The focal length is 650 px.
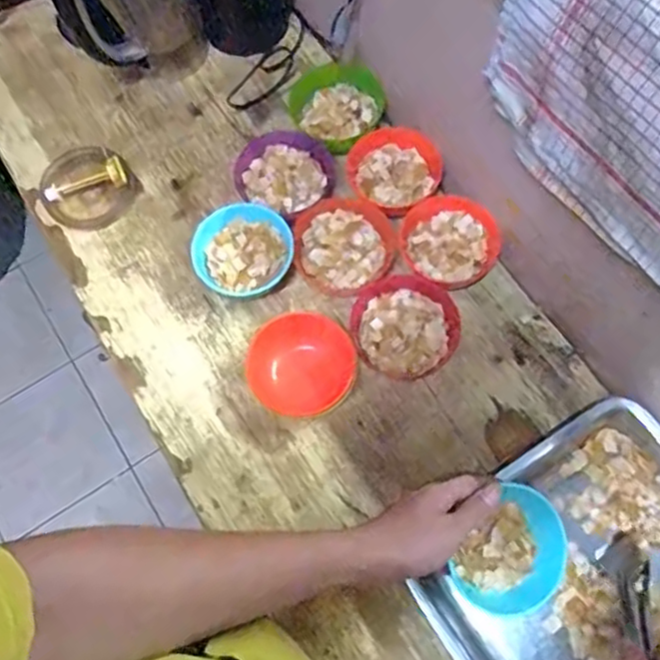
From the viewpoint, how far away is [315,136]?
827 millimetres

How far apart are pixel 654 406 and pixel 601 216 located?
228 mm

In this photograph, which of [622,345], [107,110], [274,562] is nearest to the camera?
[274,562]

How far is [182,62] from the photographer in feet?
2.891

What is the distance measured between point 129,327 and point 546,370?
1.563 feet

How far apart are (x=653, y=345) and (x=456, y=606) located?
31.6 cm

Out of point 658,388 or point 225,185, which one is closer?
point 658,388

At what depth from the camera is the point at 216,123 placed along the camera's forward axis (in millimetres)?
856

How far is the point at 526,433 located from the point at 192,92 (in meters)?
0.610

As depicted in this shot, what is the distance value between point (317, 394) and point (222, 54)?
50.2cm

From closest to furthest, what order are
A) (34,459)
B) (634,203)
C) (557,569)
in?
(634,203) < (557,569) < (34,459)

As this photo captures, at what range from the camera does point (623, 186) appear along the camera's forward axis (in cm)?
50.3

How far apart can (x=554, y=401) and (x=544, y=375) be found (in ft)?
0.101

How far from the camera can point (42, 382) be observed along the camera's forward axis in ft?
4.918

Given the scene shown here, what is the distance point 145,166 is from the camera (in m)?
0.834

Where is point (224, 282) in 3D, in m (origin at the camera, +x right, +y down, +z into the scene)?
(-0.120, -0.055, 0.743)

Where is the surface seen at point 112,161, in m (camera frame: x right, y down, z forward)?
(-0.261, -0.203, 0.784)

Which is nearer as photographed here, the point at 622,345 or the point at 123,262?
the point at 622,345

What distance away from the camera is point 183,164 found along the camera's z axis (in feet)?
2.741

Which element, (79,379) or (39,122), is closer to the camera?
(39,122)

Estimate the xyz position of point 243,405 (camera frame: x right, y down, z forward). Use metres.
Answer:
(-0.095, 0.083, 0.713)

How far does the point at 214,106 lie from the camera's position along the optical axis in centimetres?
86.3

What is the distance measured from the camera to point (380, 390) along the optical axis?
71.3 centimetres
